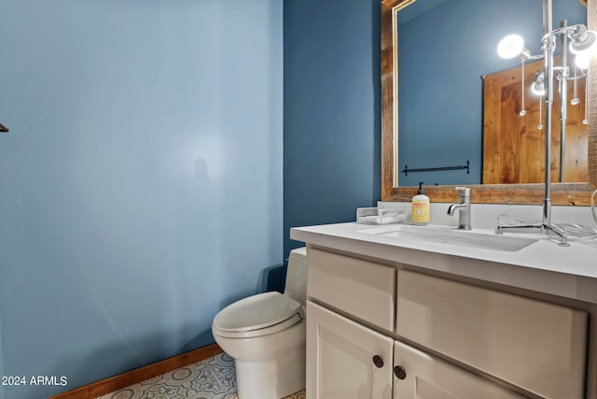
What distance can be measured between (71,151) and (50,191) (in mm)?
196

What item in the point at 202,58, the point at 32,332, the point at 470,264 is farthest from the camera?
the point at 202,58

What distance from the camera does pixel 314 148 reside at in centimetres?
165

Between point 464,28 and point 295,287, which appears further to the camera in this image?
point 295,287

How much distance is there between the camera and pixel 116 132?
4.31 ft

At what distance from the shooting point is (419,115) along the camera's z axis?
1.22 m

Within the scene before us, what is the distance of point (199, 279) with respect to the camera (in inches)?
60.9

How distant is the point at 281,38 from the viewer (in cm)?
190

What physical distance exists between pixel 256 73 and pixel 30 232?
1456 mm

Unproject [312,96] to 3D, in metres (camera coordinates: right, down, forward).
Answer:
(0.09, -0.64, 1.66)

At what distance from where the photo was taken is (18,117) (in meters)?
1.13

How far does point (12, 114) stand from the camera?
112 cm

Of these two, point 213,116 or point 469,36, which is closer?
point 469,36

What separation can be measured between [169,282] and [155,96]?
1008 millimetres

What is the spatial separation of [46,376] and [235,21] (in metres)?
2.11

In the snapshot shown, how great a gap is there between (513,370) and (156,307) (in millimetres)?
1520

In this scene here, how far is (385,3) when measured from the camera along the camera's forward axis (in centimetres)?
128

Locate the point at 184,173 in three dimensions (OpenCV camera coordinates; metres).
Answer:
(-0.65, -0.15, 1.50)

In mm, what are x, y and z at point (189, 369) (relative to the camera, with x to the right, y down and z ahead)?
(-610, 954, 1484)

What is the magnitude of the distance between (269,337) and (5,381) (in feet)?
3.76

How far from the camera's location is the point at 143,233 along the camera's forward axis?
1385 mm

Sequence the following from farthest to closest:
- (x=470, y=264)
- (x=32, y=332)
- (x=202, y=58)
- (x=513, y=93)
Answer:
1. (x=202, y=58)
2. (x=32, y=332)
3. (x=513, y=93)
4. (x=470, y=264)

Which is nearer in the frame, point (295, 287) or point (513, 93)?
point (513, 93)
